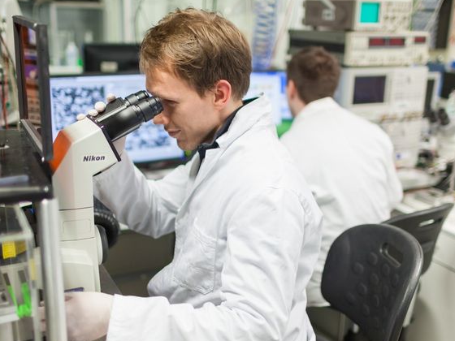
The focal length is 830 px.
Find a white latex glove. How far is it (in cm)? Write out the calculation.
Location: (84, 316)
Edge pixels: (43, 330), (111, 304)
Size in pixels = √((111 - 43)² + (330 - 304)²) = 73 px
True size ≈ 12.7 cm
Depth = focal length × true size / size in pixels = 830 × 12.7 / 73 = 144.4 cm
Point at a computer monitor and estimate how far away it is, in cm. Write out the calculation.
Location: (34, 84)
Edge pixels: (26, 19), (42, 160)
Size in pixels = √((42 - 26)² + (160 - 19)²) = 142 px
True size ≈ 23.5 cm
Depth = focal length × true size / size in pixels = 830 × 23.5 / 142 = 137.4 cm
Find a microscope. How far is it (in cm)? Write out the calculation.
Location: (77, 182)
Edge pixels: (66, 289), (113, 101)
Size in pixels = √((113 - 66)² + (289 - 101)²) = 194 px
True size ≈ 34.5 cm
Depth = focal length × true size / size in pixels = 830 × 34.5 / 194 = 147.6 cm
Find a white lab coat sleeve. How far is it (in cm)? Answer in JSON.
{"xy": [240, 292], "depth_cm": 150.2}
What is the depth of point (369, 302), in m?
2.035
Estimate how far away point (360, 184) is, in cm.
259.2
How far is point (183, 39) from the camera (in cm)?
161.5
